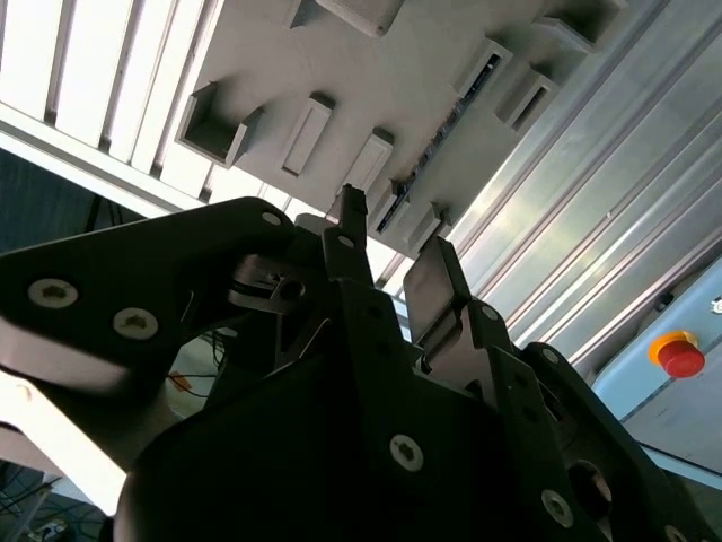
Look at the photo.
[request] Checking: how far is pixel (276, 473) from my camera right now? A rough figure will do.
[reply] about 0.06 m
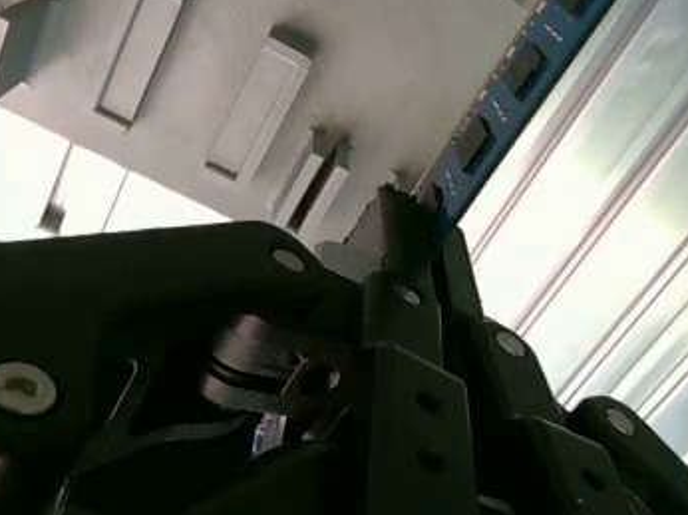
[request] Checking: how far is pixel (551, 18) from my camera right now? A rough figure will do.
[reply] about 0.14 m
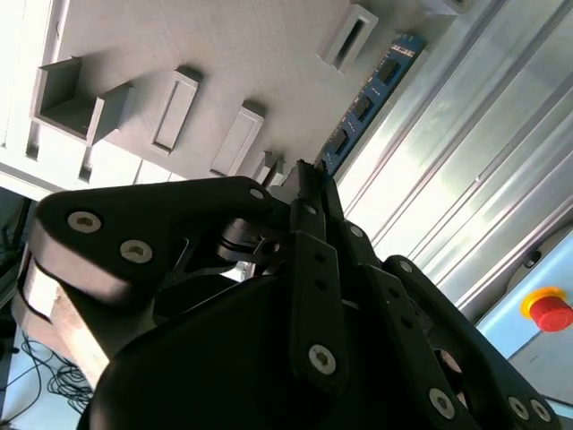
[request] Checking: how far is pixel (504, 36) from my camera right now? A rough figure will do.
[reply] about 0.23 m
